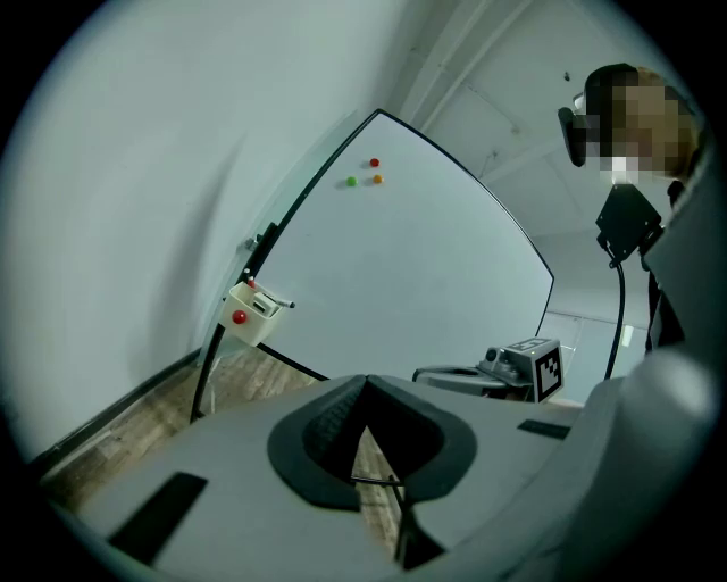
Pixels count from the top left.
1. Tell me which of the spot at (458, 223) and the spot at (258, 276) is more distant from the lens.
spot at (458, 223)
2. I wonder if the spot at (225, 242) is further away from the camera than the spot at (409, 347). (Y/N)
Y
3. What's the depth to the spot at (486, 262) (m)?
0.542
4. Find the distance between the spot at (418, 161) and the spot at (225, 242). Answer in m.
1.024
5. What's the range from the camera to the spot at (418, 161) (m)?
0.478
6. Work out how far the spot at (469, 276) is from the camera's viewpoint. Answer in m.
0.532
